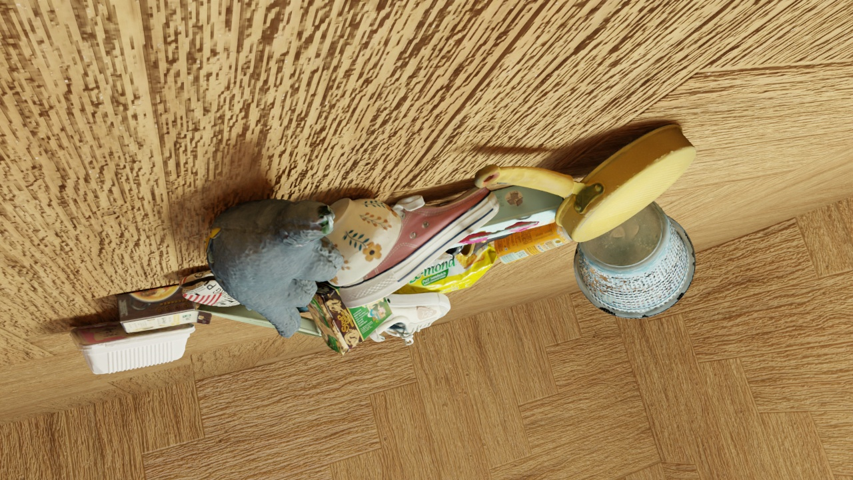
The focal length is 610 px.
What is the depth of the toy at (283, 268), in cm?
65.8
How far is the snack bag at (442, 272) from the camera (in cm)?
126.0
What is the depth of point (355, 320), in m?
0.946
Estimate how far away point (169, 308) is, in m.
0.914
